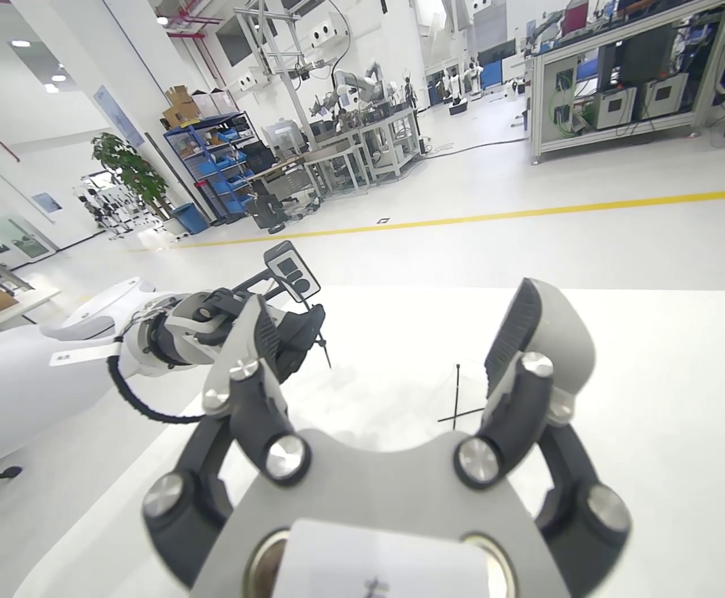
[request] distance camera the surface at (481, 48)
No need to be exact.
[reply] Approx. 5.0 meters.
[request] If I'm looking through this camera, how far away is the surface at (299, 380)? No need to be exact.
[reply] Approx. 0.4 meters.
[request] does the camera sit more than 1.4 meters from the surface at (624, 15)
[reply] Yep.
[request] which of the surface at (226, 281) and the surface at (474, 73) does the camera see from farther away
[reply] The surface at (474, 73).
[request] How much distance separates the camera from the surface at (643, 137)? No need to be exact.
[reply] Approx. 2.4 meters.
[request] How far is the surface at (547, 120) from where the picture was taken? No need to be exact.
[reply] Approx. 2.5 meters.
